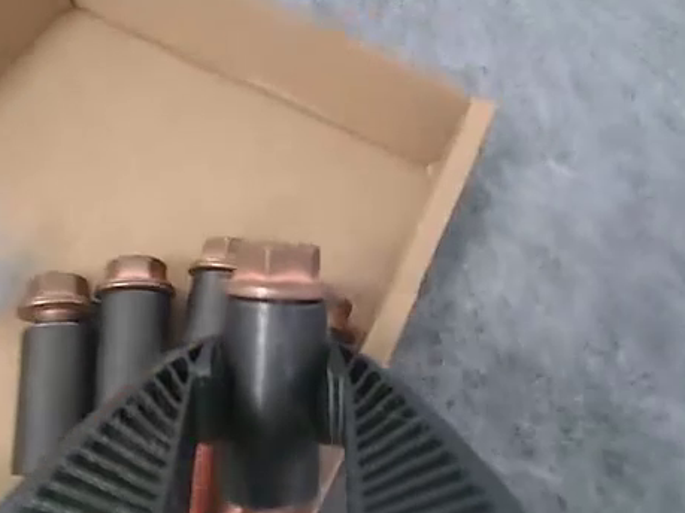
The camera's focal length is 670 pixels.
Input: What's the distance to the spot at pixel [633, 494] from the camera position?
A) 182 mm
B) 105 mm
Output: A
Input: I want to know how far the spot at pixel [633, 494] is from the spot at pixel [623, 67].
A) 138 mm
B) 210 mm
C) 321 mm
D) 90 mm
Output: A
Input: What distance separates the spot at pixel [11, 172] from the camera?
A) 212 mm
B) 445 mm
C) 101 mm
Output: A
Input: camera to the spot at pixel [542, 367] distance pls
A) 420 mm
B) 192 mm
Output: B
